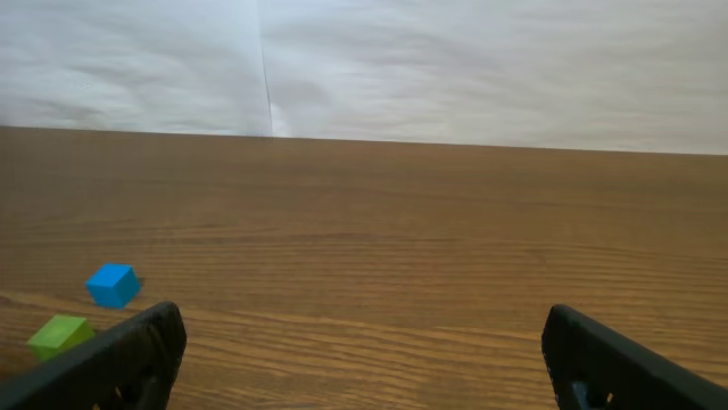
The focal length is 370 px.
**By how much, and which way, is the blue cube at pixel <112, 284> off to the side of the gripper?**
21.8 cm left or so.

**Along the tool's pointing axis, how far past the tip is the blue cube at pixel <112, 284>?**
Something like 17.1 cm.

